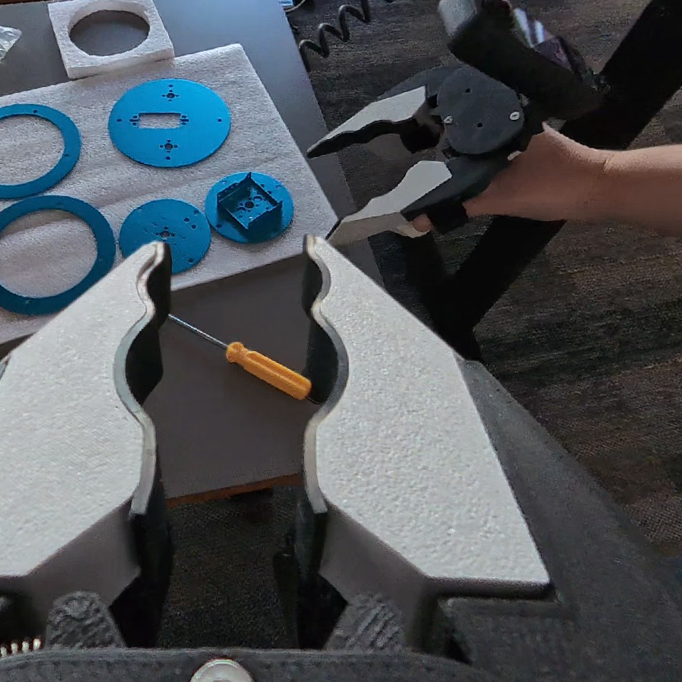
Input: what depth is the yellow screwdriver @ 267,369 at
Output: Approximately 0.437m.
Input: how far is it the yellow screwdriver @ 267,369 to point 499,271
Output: Approximately 0.714m.
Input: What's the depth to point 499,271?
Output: Approximately 1.058m.
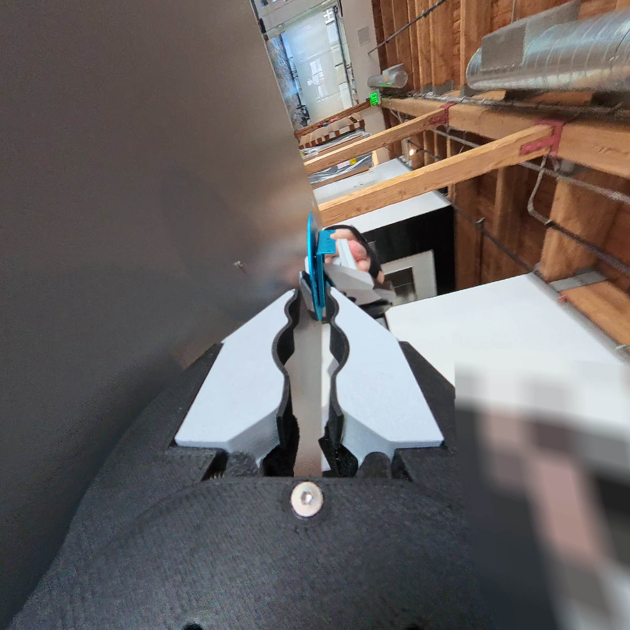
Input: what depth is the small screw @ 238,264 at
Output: Approximately 0.171m.
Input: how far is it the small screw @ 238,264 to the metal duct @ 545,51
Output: Approximately 2.906m.
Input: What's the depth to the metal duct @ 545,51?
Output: Approximately 1.806m.
